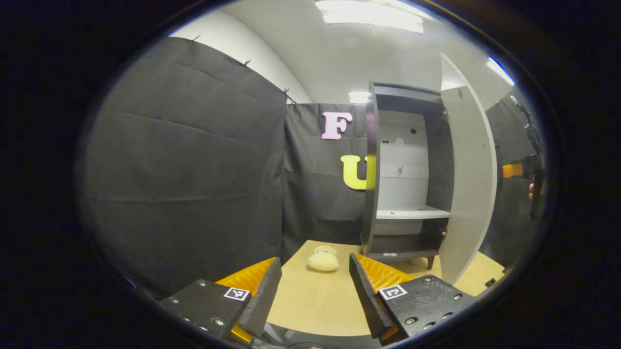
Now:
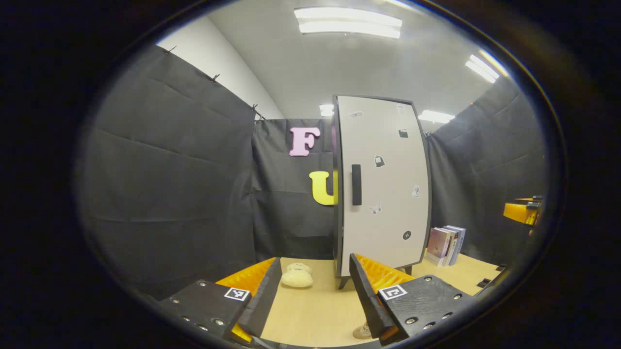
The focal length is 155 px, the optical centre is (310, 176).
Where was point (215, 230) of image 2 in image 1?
[245, 209]
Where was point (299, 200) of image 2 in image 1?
[329, 183]
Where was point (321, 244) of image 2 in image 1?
[350, 228]
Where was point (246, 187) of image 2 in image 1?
[278, 167]
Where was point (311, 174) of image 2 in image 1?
[343, 158]
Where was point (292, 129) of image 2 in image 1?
[324, 113]
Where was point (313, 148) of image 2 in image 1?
[345, 132]
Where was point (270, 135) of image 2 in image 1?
[302, 119]
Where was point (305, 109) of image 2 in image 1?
[335, 95]
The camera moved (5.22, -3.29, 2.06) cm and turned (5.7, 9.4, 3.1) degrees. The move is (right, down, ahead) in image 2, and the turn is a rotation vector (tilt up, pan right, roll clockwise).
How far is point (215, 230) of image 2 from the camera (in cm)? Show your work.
In image 1: (245, 209)
Lens distortion: too large to triangulate
Depth: about 82.5 cm
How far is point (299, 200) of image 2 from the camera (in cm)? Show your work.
In image 1: (329, 183)
Lens distortion: small
With the camera's turn undone = (329, 183) rotated by (-5.7, -9.4, -3.1) degrees = (304, 198)
Disparity in x = 304 - 299 = 5 px, too small to triangulate
Depth: about 125.0 cm
